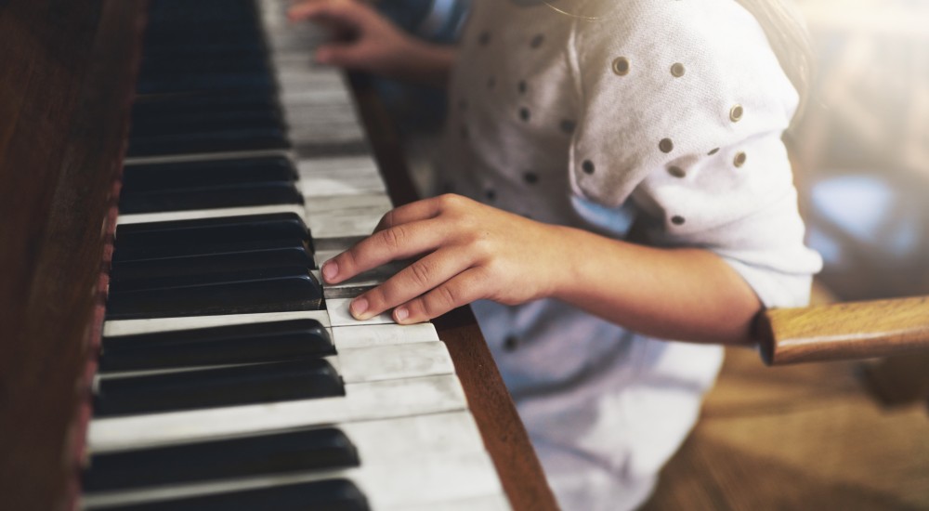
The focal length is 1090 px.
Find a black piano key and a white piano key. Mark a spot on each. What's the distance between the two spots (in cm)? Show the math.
Black piano key: pixel (221, 459), depth: about 38.1 cm
White piano key: pixel (282, 413), depth: about 40.0 cm
Gap across the image: about 2.3 cm
Depth gap = 40.0 - 38.1 = 1.9 cm
Straight-line distance = sqrt(gap across the image^2 + depth gap^2) = sqrt(2.3^2 + 1.9^2) = 3.0 cm
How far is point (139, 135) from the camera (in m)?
0.544
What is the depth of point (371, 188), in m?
0.538
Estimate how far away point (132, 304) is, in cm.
43.2
